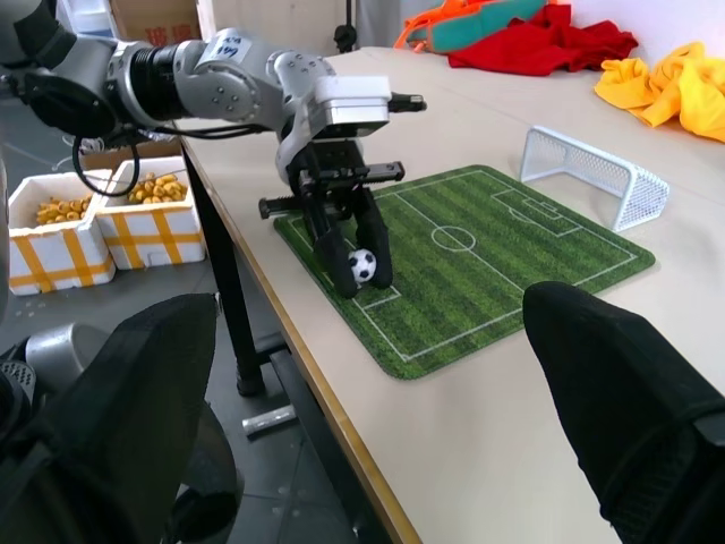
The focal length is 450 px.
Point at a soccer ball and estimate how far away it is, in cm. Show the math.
Pixel: (364, 263)
Edges: (358, 249), (369, 281)
Apparent span = √((369 − 358)² + (281 − 249)²) = 34 px
True span ≈ 2.2 cm
Distance = focal length × true span / apparent span = 450 × 2.2 / 34 = 29.1 cm
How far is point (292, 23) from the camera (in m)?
1.171
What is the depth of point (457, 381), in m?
0.237
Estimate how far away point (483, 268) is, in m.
0.317
